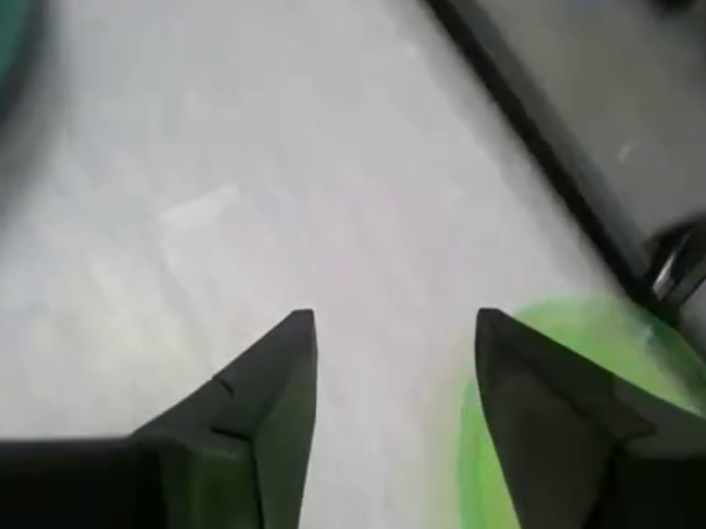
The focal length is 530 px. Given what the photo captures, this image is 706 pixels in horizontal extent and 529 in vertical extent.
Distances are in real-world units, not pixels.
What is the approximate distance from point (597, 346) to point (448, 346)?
90mm

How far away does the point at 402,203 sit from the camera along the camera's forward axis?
24.3 cm

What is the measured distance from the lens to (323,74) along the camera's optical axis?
0.250m

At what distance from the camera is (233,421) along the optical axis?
6.4 cm

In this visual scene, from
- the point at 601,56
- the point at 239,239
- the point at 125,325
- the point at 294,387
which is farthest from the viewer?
the point at 601,56

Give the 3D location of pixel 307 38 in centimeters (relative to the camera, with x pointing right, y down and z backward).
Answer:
(-2.2, -10.8, -25.3)

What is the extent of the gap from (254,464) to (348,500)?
139 mm

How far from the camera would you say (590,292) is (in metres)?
0.278

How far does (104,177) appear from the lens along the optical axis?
18.7cm

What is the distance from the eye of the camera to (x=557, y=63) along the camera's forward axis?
1.388 metres

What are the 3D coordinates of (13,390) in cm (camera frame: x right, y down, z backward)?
(-9.9, 3.7, -15.3)

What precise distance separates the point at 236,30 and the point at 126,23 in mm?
47

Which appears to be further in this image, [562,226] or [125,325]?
[562,226]

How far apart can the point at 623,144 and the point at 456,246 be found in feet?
4.635

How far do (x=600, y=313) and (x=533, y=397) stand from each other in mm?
220

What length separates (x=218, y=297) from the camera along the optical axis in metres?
0.191

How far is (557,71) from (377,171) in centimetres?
133.0

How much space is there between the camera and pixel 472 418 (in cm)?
22.0

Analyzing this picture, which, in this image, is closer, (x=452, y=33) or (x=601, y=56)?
(x=452, y=33)

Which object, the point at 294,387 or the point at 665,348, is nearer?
the point at 294,387

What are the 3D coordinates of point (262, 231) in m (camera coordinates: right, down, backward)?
(-0.035, -0.013, -0.207)

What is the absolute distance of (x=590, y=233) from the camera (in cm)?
29.2

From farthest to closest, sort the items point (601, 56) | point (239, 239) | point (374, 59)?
1. point (601, 56)
2. point (374, 59)
3. point (239, 239)
